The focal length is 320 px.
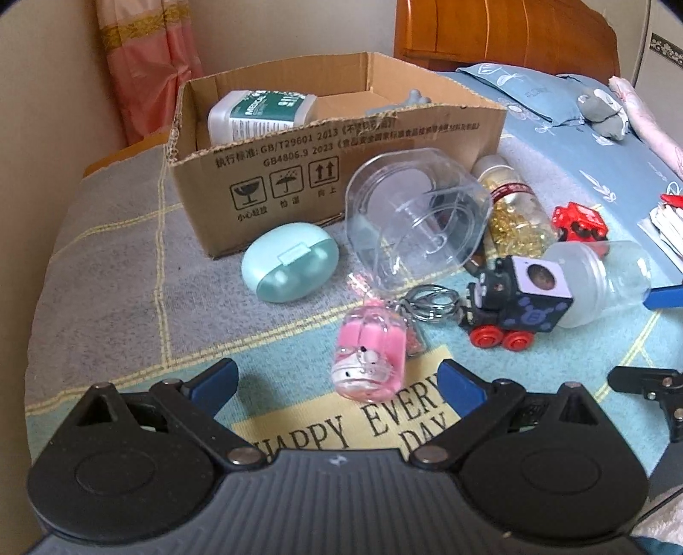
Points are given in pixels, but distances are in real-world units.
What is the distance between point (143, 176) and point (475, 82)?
3.512 feet

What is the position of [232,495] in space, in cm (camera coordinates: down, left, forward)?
(3.7, 1.9, 4.6)

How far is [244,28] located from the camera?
755mm

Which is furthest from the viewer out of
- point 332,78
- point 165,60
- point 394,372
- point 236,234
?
point 165,60

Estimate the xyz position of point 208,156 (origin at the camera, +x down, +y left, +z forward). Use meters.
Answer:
(-0.068, 0.068, 0.147)

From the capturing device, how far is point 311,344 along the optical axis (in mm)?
169

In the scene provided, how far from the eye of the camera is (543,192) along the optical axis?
0.266 meters

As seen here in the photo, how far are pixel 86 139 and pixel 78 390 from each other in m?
0.542

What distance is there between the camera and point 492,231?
198 millimetres

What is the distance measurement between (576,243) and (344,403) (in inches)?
6.31

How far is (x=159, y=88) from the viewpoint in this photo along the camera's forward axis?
57.2cm

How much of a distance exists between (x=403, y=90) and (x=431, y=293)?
27.5 centimetres

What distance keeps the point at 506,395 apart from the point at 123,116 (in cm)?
93.6

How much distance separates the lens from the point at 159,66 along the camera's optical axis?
52.7 cm

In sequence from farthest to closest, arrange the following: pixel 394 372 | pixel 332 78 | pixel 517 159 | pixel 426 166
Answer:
pixel 332 78
pixel 517 159
pixel 426 166
pixel 394 372

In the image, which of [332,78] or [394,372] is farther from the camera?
[332,78]

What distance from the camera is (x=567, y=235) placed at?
7.81 inches

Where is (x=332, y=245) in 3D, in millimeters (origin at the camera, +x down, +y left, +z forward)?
(-24, 3, 188)

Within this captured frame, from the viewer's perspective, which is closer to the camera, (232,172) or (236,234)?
(232,172)

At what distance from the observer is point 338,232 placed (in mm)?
221

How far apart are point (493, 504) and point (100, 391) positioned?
10.5 centimetres

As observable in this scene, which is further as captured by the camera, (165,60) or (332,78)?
(165,60)

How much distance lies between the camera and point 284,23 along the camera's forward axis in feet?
2.585
